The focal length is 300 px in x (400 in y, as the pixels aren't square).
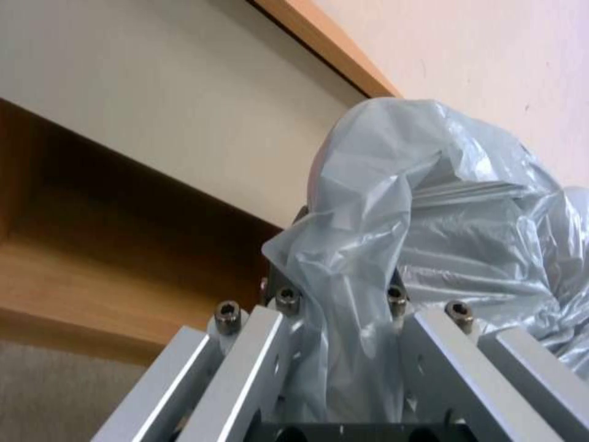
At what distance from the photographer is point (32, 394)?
366 mm

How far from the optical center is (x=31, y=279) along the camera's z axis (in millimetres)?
377

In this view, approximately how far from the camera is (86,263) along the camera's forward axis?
0.431m

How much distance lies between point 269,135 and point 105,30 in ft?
0.489

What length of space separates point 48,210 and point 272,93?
39.4 cm

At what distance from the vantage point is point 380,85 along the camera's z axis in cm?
27.6

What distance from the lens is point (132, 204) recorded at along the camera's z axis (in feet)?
1.799

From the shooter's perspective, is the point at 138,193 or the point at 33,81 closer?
the point at 33,81

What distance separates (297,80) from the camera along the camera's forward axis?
10.85 inches

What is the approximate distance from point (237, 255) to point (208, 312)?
0.145 meters

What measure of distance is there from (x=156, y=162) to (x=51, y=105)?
0.090 m

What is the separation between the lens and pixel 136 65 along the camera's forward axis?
25.0cm

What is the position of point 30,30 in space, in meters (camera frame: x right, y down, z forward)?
(-0.205, -0.110, 0.228)

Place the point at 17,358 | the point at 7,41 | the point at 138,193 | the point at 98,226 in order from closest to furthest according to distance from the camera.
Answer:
the point at 7,41 < the point at 17,358 < the point at 98,226 < the point at 138,193

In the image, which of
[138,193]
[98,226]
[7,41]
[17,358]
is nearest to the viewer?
[7,41]

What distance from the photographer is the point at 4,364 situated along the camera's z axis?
36.8 cm

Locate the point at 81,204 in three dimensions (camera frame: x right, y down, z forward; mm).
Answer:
(-350, -19, 482)

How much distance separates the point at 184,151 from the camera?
0.966ft

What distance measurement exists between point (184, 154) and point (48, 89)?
114 millimetres

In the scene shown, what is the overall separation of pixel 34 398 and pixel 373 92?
18.88 inches

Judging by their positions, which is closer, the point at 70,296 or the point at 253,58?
the point at 253,58

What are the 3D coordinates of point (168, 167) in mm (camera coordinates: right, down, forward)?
(-128, -40, 300)

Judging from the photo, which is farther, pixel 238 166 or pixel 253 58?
pixel 238 166
